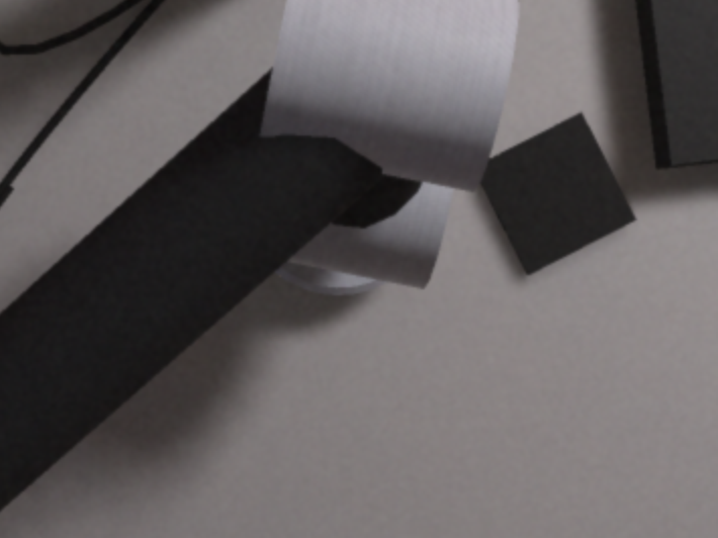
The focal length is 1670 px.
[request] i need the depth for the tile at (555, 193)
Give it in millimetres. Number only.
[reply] 927
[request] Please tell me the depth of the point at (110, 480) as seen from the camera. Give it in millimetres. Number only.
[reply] 920
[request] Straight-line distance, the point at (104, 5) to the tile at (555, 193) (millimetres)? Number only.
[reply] 270
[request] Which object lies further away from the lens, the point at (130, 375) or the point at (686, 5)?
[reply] point at (686, 5)
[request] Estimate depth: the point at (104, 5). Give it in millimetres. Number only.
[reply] 919
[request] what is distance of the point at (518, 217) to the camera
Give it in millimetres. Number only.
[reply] 926
